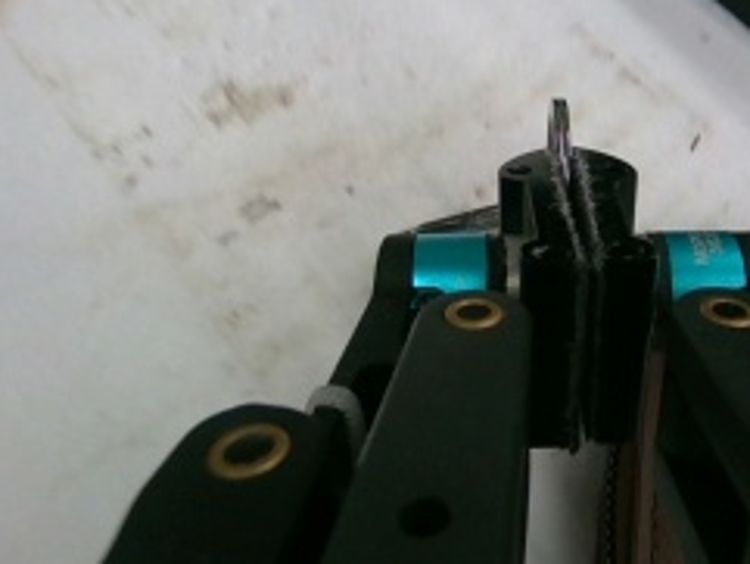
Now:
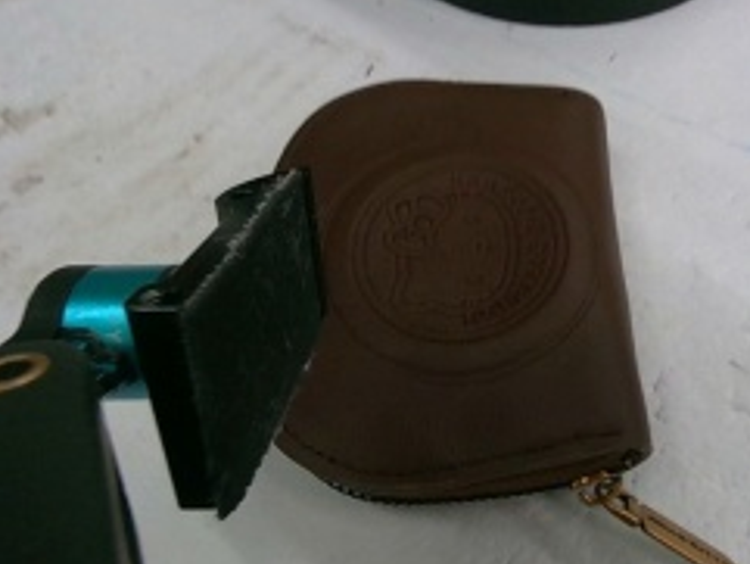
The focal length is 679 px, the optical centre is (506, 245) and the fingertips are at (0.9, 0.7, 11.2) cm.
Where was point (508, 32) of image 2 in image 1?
out of view
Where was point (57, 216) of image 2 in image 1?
[301, 269]
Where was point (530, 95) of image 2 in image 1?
out of view
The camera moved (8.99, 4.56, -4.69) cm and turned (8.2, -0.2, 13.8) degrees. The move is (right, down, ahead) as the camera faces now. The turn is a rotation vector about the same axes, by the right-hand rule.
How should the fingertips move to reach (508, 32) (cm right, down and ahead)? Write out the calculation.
Match in image 1: out of view, so can't triangulate
Depth by eye ≈ 23.4 cm
Right of the camera = (x - centre x) * depth / focal length = (508 - 506) * 23.4 / 679 = 0.1 cm
Down from the camera = (y - centre y) * depth / focal length = (32 - 245) * 23.4 / 679 = -7.3 cm
Offset = (right, down, depth) - fingertips = (0.1, -7.3, 23.4) - (0.9, 0.7, 11.2) = (-0.8, -8.0, 12.2) cm
Between the fingers? no
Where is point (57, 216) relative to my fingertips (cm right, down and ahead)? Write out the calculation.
Match in image 1: (301, 269)
Lens distortion: small
Corrected for the turn = (301, 269) rotated by (-8.2, 0.2, -13.8) degrees = (323, 416)
Disparity in x = 323 - 57 = 266 px
Pixels from centre = 323 - 506 = -183 px
Depth = (focal length * move right - pixels from centre * move ahead) / disparity = (679 * 8.99 - (-183) * (-4.69)) / 266 = (6104.21 - 858.27) / 266 = 5245.94 / 266 = 19.7 cm
Right of the camera ≈ -13.2 cm
Down from the camera ≈ -0.8 cm
Offset = (right, down, depth) - fingertips = (-13.2, -0.8, 19.7) - (0.9, 0.7, 11.2) = (-14.1, -1.5, 8.5) cm
Between the fingers? no
